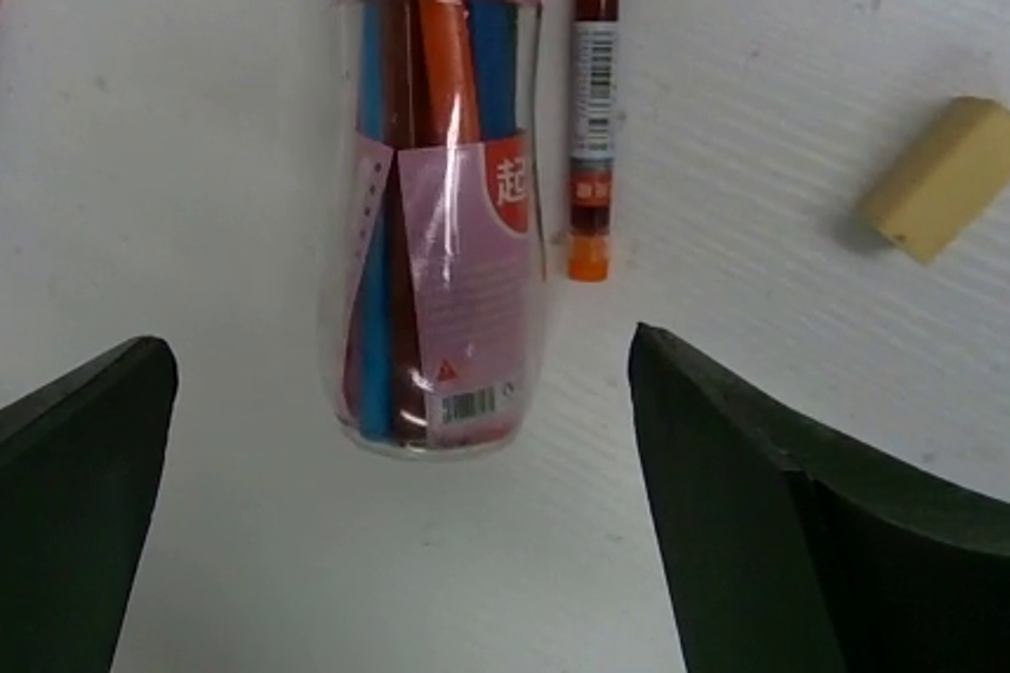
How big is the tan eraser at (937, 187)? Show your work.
Actual span ≈ 3.2 cm
Edge pixels: (889, 238), (1009, 112)
Apparent span = sqrt((1009 - 889)^2 + (238 - 112)^2) = 174 px
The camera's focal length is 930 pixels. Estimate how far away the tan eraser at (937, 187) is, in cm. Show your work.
Depth = focal length * actual span / apparent span = 930 * 3.2 / 174 = 17.1 cm
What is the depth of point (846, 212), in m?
0.203
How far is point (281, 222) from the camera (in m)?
0.234
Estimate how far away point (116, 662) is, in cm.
27.3
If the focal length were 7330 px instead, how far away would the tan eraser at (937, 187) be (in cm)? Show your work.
Depth = focal length * actual span / apparent span = 7330 * 3.2 / 174 = 134.8 cm
